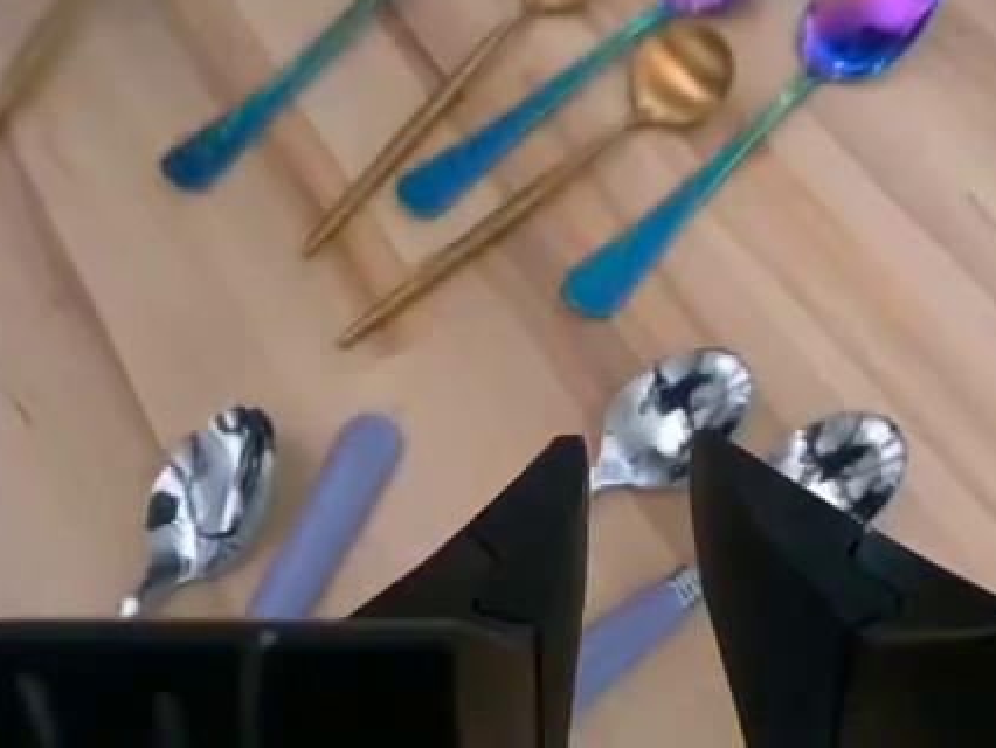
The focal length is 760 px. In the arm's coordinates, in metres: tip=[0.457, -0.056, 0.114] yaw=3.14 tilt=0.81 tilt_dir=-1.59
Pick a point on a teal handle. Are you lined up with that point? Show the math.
Teal handle: at (599, 284)
Going straight down, the gripper lands at: (608, 580)
Offset right in the picture ≈ -0.001 m
Offset up in the picture ≈ 0.096 m
Picture right, in the arm's axes = (cos(yaw), sin(yaw)) = (cos(3.14), sin(3.14)) = (-1.000, 0.002)
Picture up, in the arm's axes = (-sin(yaw), cos(yaw)) = (-0.002, -1.000)
Move = offset right × picture right + offset up × picture up = -0.001 × (-1.000, 0.002) + 0.096 × (-0.002, -1.000) = (0.001, -0.096) m
Target = tip + move = (0.457, -0.056) + (0.001, -0.096) = (0.458, -0.152) m
Distance to move = √(0.001² + (-0.096)²) = 0.096 m
Lined up (within 0.02 m)? 0.096 ≥ 0.02, so no
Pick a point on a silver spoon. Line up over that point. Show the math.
Silver spoon: at (211, 492)
Going straight down, the gripper lands at: (608, 580)
Offset right in the picture ≈ -0.110 m
Offset up in the picture ≈ 0.020 m
Picture right, in the arm's axes = (cos(yaw), sin(yaw)) = (cos(3.14), sin(3.14)) = (-1.000, 0.002)
Picture up, in the arm's axes = (-sin(yaw), cos(yaw)) = (-0.002, -1.000)
Move = offset right × picture right + offset up × picture up = -0.110 × (-1.000, 0.002) + 0.020 × (-0.002, -1.000) = (0.110, -0.020) m
Target = tip + move = (0.457, -0.056) + (0.110, -0.020) = (0.567, -0.076) m
Distance to move = √(0.110² + (-0.020)²) = 0.112 m
Lined up to begin with (within 0.02 m)? 0.112 ≥ 0.02, so no
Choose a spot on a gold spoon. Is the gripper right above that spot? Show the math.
Gold spoon: at (683, 59)
Going straight down, the gripper lands at: (608, 580)
Offset right in the picture ≈ 0.031 m
Offset up in the picture ≈ 0.181 m
Picture right, in the arm's axes = (cos(yaw), sin(yaw)) = (cos(3.14), sin(3.14)) = (-1.000, 0.002)
Picture up, in the arm's axes = (-sin(yaw), cos(yaw)) = (-0.002, -1.000)
Move = offset right × picture right + offset up × picture up = 0.031 × (-1.000, 0.002) + 0.181 × (-0.002, -1.000) = (-0.031, -0.181) m
Target = tip + move = (0.457, -0.056) + (-0.031, -0.181) = (0.426, -0.237) m
Distance to move = √((-0.031)² + (-0.181)²) = 0.184 m
Lined up (within 0.02 m)? 0.184 ≥ 0.02, so no
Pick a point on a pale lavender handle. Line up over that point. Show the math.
Pale lavender handle: at (351, 480)
Going straight down, the gripper lands at: (608, 580)
Offset right in the picture ≈ -0.076 m
Offset up in the picture ≈ 0.028 m
Picture right, in the arm's axes = (cos(yaw), sin(yaw)) = (cos(3.14), sin(3.14)) = (-1.000, 0.002)
Picture up, in the arm's axes = (-sin(yaw), cos(yaw)) = (-0.002, -1.000)
Move = offset right × picture right + offset up × picture up = -0.076 × (-1.000, 0.002) + 0.028 × (-0.002, -1.000) = (0.076, -0.028) m
Target = tip + move = (0.457, -0.056) + (0.076, -0.028) = (0.533, -0.084) m
Distance to move = √(0.076² + (-0.028)²) = 0.081 m
Lined up to begin with (within 0.02 m)? 0.081 ≥ 0.02, so no
